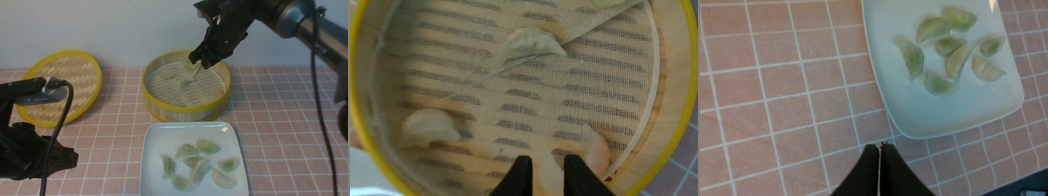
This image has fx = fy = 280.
Operator: Tell me: the spot at pixel (x=446, y=97) or the spot at pixel (x=390, y=177), which is nearer the camera?
Robot: the spot at pixel (x=390, y=177)
Operator: Of the two, the spot at pixel (x=680, y=110) and the spot at pixel (x=517, y=168), which is closest to the camera?
Robot: the spot at pixel (x=517, y=168)
Operator: Depth reading at the spot at pixel (x=533, y=50) in inches? Roughly is fine.
Robot: 10 inches
Operator: The spot at pixel (x=636, y=81) — depth in inches? Roughly is fine.
Robot: 10 inches
